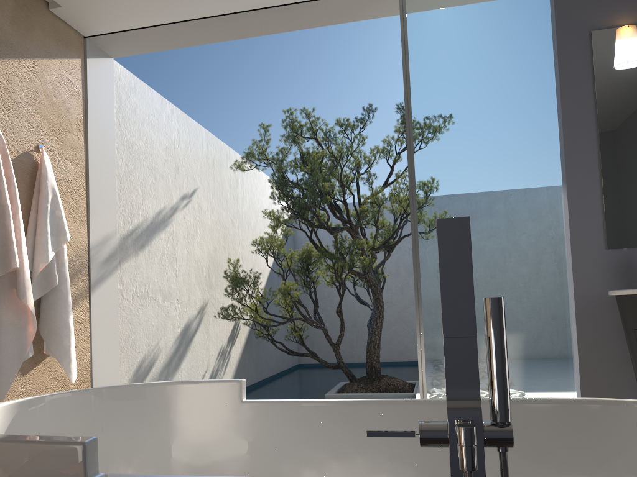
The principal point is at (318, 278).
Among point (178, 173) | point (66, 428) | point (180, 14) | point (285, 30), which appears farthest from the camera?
point (178, 173)

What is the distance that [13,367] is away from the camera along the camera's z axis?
3.06 meters

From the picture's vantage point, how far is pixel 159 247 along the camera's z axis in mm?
4942

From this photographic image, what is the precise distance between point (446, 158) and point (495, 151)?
30cm

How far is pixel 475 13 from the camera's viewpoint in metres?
3.44

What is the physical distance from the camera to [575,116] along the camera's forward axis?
10.4 ft

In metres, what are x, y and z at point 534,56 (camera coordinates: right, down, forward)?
(1.32, -1.35, 3.35)

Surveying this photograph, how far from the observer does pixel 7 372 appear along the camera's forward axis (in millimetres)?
3024

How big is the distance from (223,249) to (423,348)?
11.8 ft

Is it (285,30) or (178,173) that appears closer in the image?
(285,30)

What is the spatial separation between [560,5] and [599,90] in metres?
0.57

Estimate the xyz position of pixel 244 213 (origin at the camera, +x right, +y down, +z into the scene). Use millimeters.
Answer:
(-976, -855, 7220)

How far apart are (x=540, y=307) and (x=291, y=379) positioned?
5.04m

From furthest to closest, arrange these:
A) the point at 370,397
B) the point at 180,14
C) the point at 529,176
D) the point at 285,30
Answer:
the point at 370,397 → the point at 285,30 → the point at 180,14 → the point at 529,176

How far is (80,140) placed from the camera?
3902mm

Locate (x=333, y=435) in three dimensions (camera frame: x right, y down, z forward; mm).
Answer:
(48, 519, 1813)

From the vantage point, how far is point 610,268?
3.11m

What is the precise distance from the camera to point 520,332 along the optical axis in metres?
3.30

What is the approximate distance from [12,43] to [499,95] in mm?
2969

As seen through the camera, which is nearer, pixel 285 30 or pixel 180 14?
pixel 180 14

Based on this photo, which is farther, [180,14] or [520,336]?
[180,14]

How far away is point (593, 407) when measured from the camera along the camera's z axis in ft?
5.39

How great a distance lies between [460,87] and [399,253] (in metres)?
5.94
